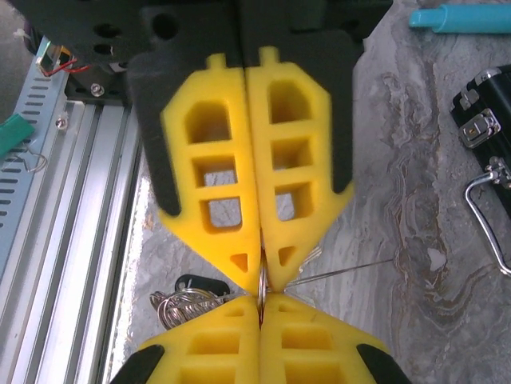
<question>Seen from the wrist camera, if a straight sideways move brings the gripper against the metal handle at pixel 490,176, which side of the metal handle, right or left, stays untouched?</question>
<answer>right</answer>
<question>After a top-bottom mirror of this image, would the black case at pixel 481,110 sit in the right or left half?</question>
<answer>right</answer>
